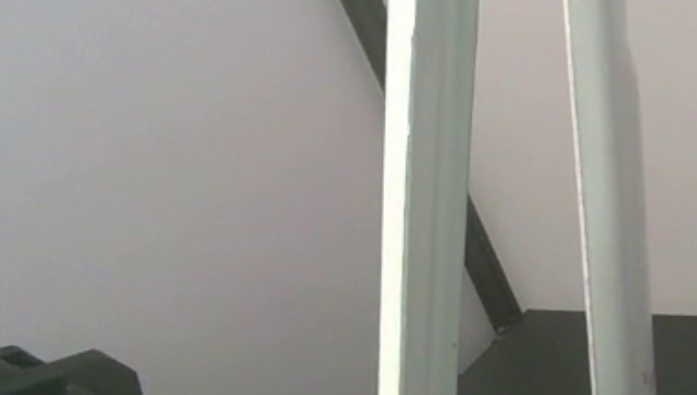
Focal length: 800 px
[request] What's the spatial distance between the point at <11, 333> and the point at <681, 11> in centimetres?
[reply] 58.0 cm
[request] If I'm looking through this camera, how far away is the point at <681, 11> in centimetres?
[reply] 60.7 cm
[request] Distance between the point at <242, 251> and the point at <207, 185> please
In centimetres, please.
[reply] 6.9 cm
[request] The point at <310, 220> to the point at <679, 375>, how far in centimetres?
[reply] 39.2 cm
